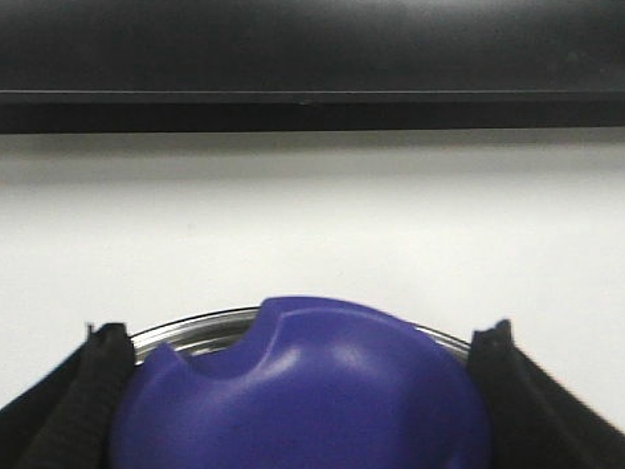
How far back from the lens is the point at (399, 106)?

35.7 centimetres

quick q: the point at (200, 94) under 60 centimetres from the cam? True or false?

True

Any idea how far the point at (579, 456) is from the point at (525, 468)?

1.5 centimetres

